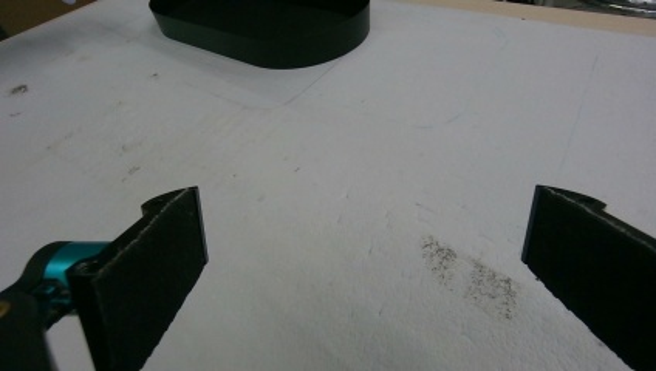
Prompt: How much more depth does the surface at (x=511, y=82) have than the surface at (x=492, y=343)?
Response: Around 12.1 cm

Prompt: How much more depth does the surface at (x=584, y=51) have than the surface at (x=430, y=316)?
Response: Around 12.6 cm

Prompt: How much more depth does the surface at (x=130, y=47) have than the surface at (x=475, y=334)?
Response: Around 25.4 cm

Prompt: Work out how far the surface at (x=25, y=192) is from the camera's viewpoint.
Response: Around 25.0 cm

